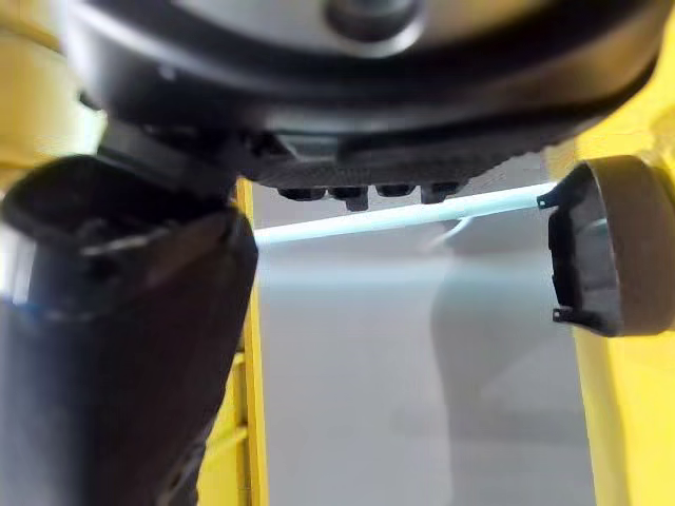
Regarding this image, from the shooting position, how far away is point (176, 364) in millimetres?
57

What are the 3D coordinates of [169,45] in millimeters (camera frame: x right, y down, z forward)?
(-25, -30, 45)

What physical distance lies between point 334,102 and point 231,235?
0.034 meters

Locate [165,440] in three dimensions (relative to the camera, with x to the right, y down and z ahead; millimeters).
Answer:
(-32, 32, 57)

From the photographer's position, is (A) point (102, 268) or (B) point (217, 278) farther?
(B) point (217, 278)

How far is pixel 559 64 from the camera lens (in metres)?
0.046

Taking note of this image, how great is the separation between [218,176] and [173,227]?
1.5 cm

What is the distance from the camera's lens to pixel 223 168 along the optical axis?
64 mm

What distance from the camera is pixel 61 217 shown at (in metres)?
0.044

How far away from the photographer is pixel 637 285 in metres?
0.219

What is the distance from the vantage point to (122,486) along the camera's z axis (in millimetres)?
50

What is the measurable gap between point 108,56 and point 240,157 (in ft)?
0.079

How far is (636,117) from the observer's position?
0.832 ft

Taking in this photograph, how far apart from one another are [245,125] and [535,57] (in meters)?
0.046

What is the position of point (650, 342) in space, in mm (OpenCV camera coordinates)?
(240, 65, 248)

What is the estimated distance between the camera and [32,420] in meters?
0.044

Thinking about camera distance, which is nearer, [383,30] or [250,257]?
[383,30]

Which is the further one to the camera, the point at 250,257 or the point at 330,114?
the point at 250,257

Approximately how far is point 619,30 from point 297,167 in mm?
56

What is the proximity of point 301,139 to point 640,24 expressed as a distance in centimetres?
5.2

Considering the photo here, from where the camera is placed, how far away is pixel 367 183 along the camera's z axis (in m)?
0.080
